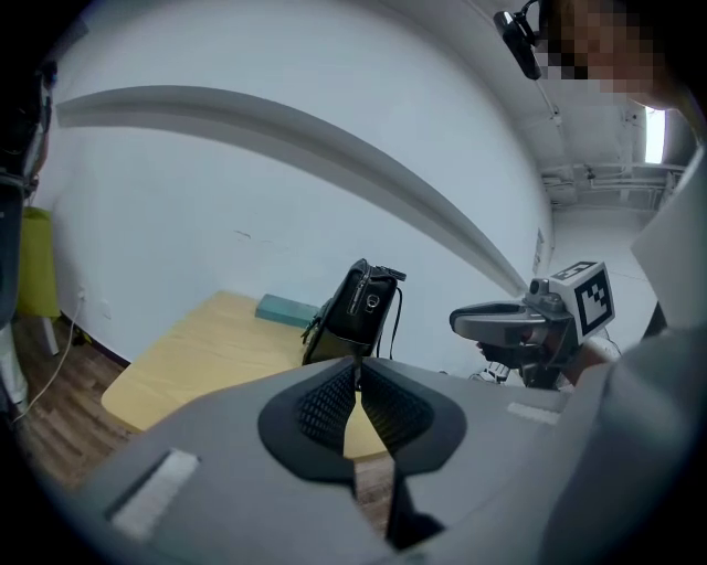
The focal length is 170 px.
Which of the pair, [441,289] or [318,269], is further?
[441,289]

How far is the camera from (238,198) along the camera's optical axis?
0.55 metres

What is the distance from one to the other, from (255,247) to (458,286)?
1228 mm

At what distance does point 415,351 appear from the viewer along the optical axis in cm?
104.4

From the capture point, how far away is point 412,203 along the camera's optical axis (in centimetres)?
81.2

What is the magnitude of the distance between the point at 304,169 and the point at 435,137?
681 mm

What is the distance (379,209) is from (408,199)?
18.4cm

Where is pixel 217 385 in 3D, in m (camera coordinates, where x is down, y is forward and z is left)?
(0.192, 0.222, 0.251)

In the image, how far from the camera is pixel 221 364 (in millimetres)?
271

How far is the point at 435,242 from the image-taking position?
91.4 centimetres

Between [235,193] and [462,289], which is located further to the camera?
[462,289]

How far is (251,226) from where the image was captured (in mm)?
590

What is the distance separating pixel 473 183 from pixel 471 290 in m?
0.76

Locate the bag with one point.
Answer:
[360, 315]

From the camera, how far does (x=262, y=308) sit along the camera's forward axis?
525 mm

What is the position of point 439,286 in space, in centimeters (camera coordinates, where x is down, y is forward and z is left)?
(4.0, 99.0, -52.8)

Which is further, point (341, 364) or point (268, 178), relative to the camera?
point (268, 178)

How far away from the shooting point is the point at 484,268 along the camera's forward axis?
3.771 ft
